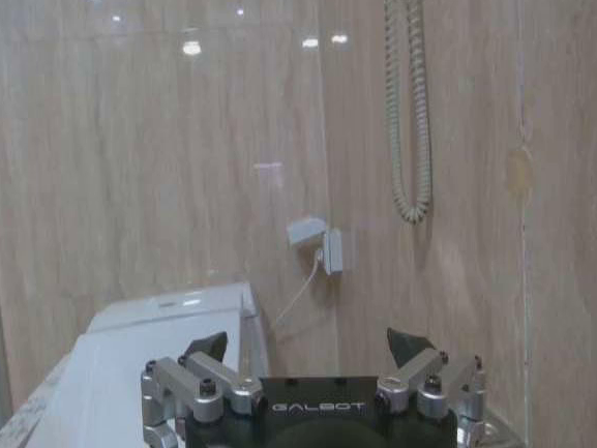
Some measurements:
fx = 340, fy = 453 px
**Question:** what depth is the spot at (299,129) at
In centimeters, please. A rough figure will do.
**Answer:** 110 centimetres

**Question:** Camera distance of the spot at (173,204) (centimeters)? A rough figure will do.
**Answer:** 107 centimetres

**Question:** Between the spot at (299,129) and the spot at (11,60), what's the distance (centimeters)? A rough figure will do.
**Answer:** 88 centimetres

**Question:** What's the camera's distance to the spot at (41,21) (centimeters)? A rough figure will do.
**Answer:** 102 centimetres

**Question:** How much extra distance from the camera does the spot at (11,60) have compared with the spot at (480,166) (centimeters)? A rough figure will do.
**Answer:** 62 centimetres

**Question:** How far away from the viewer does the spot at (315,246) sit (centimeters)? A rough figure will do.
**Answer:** 109 centimetres

